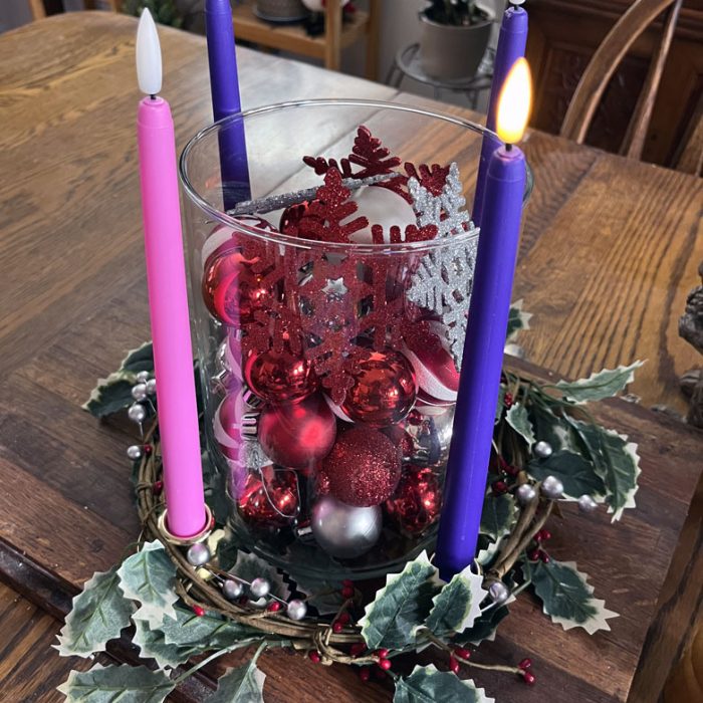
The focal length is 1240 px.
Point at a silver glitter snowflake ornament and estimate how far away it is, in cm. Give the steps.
Location: (445, 262)
Edge pixels: (451, 166), (457, 367)
Size in pixels = √((457 - 451)² + (367 - 166)²) = 201 px
Actual size ≈ 10.0 cm
Depth = focal length × actual size / size in pixels = 1240 × 10.0 / 201 = 61.7 cm
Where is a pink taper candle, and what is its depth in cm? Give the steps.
Location: (169, 295)
Edge pixels: (145, 10), (189, 536)
Size in pixels = √((189 - 145)² + (536 - 10)²) = 528 px
Actual size ≈ 24.4 cm
Depth = focal length × actual size / size in pixels = 1240 × 24.4 / 528 = 57.3 cm
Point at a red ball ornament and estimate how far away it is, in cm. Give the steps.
Location: (233, 285)
Edge pixels: (222, 244), (242, 321)
Size in pixels = √((242 - 222)² + (321 - 244)²) = 80 px
Actual size ≈ 4.1 cm
Depth = focal length × actual size / size in pixels = 1240 × 4.1 / 80 = 63.5 cm
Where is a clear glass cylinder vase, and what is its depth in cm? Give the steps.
Location: (332, 321)
Edge pixels: (328, 100), (332, 574)
Size in pixels = √((332 - 328)² + (574 - 100)²) = 474 px
Actual size ≈ 25.3 cm
Depth = focal length × actual size / size in pixels = 1240 × 25.3 / 474 = 66.2 cm
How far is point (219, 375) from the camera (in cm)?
70.1
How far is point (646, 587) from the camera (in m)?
0.734
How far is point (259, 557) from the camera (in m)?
0.713
